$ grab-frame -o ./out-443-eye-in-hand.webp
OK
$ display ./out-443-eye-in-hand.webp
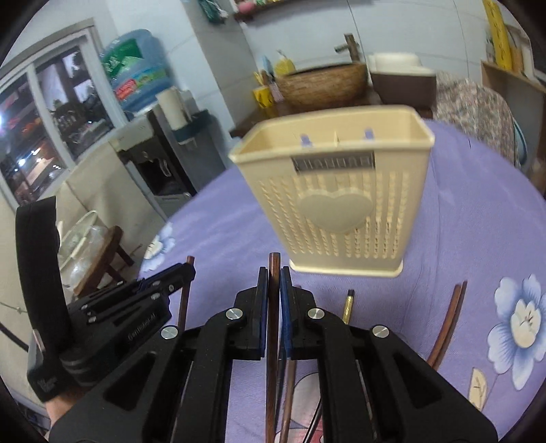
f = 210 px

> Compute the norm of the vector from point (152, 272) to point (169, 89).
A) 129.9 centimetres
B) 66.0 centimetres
B
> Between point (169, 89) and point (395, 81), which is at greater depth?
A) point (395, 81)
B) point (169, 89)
B
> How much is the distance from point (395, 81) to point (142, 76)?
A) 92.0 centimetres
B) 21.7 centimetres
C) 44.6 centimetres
A
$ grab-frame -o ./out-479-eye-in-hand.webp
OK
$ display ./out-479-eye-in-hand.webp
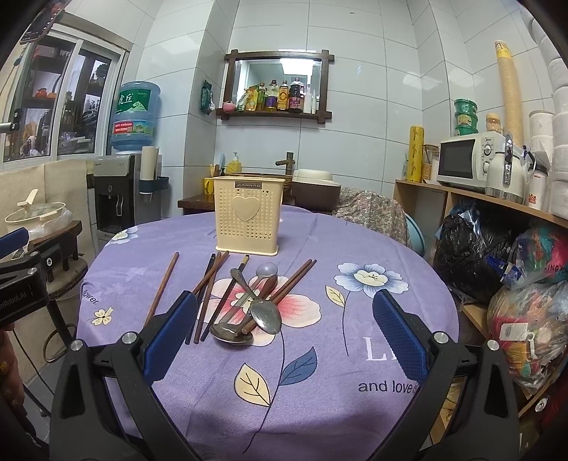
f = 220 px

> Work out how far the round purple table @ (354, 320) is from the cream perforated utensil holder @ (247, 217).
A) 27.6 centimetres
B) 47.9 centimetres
A
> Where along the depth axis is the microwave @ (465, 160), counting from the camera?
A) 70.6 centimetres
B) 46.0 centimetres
A
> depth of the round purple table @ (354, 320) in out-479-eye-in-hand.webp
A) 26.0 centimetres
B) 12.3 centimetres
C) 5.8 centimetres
A
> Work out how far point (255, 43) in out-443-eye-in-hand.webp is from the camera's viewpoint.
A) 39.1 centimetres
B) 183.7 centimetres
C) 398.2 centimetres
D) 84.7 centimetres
D
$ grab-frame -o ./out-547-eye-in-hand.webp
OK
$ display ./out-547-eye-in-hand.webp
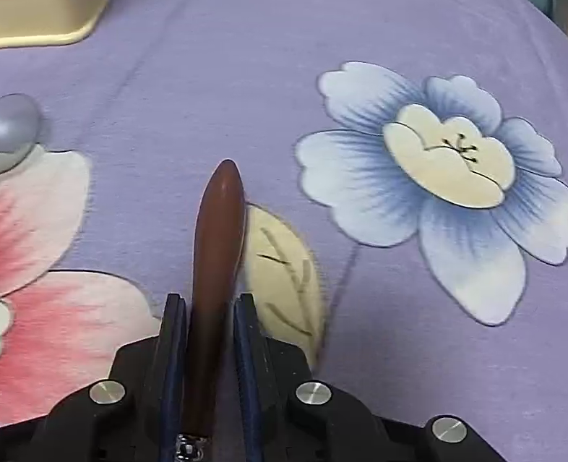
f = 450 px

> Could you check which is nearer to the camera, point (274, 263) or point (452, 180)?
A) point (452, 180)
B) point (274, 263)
B
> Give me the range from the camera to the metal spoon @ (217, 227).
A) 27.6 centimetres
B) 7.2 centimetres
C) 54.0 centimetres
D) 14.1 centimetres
D
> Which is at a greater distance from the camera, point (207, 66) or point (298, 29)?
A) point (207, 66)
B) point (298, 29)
B
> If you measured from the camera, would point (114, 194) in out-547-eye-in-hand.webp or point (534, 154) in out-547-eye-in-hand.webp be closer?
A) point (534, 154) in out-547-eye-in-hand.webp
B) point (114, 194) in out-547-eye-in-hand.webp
B
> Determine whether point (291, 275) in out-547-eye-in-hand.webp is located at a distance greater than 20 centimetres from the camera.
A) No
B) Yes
A
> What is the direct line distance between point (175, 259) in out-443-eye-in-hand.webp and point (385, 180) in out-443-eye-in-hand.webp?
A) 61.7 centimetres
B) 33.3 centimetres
B
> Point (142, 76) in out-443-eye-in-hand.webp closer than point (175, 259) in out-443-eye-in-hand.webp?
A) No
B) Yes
A
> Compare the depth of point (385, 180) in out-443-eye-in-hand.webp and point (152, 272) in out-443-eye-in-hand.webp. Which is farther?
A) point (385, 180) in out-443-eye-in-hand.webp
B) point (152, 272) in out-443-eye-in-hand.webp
B
